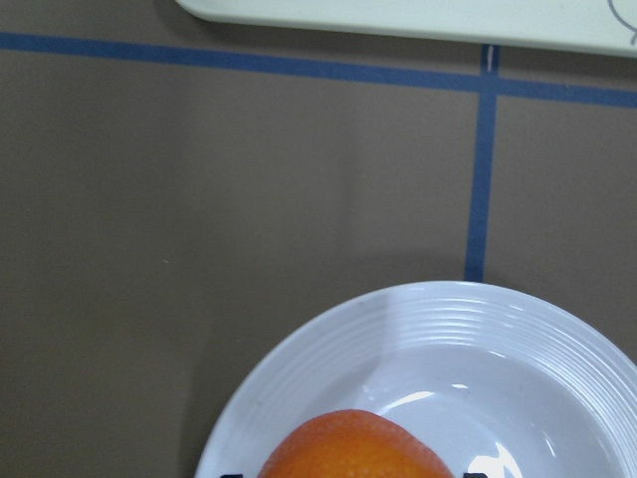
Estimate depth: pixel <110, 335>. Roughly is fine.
0.24 m.

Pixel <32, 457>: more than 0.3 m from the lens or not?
No.

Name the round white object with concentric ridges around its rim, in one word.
Plate

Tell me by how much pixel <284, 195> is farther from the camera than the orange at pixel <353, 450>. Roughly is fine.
0.10 m.

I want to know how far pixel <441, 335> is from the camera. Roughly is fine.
0.21 m.

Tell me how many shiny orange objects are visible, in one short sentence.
There is one shiny orange object.

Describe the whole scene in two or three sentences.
A white plate with a ridged rim sits on a dark grey-brown surface marked with blue lines, and a glossy, rounded orange object is partly visible at the bottom edge of the view. Along the top edge is part of a flat, pale object with a straight edge and a rounded corner.

